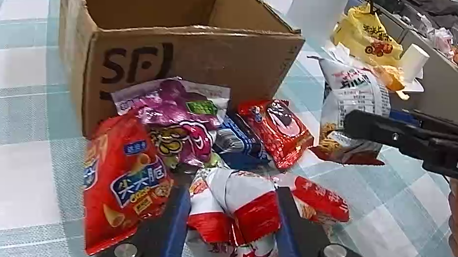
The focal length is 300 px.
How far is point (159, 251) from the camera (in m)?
0.081
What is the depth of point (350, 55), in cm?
102.9
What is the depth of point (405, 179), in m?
0.420
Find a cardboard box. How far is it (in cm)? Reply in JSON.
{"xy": [245, 46], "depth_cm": 29.0}
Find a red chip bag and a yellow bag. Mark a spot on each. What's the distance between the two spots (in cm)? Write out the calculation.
Red chip bag: pixel (283, 135), depth ≈ 35.4 cm
Yellow bag: pixel (360, 31), depth ≈ 100.6 cm
Offset in the image plane ≈ 53.1 cm
Depth offset = 100.6 - 35.4 = 65.2 cm
Distance = √(offset in the image plane² + depth offset²) = √(53.1² + 65.2²) = 84.1 cm
